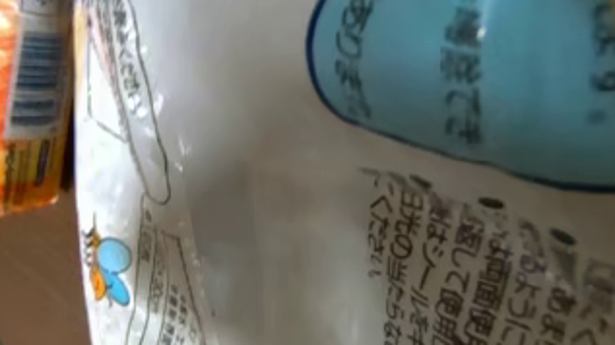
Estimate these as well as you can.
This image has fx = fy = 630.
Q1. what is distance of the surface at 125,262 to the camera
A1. roughly 10.3 centimeters

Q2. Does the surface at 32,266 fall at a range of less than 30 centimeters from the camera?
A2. yes

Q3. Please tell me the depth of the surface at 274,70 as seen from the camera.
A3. roughly 7.6 centimeters

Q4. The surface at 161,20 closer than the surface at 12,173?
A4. yes

